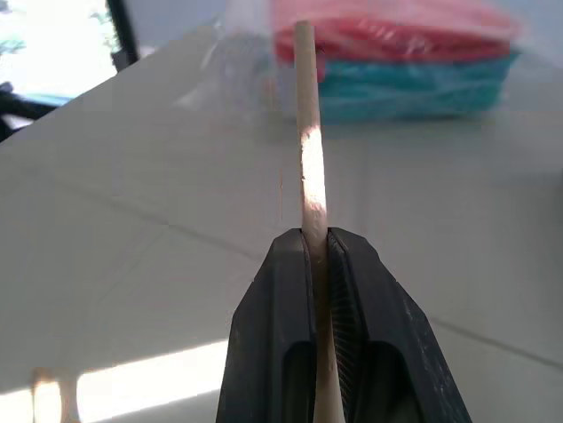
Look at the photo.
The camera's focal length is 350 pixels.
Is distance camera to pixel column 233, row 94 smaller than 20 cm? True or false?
false
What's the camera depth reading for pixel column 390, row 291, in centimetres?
approximately 6.7 cm
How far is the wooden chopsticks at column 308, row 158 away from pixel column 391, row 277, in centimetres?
approximately 4.3 cm
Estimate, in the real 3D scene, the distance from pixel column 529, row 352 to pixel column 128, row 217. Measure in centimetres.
approximately 28.1 cm
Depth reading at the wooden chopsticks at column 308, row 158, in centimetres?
approximately 10.0 cm
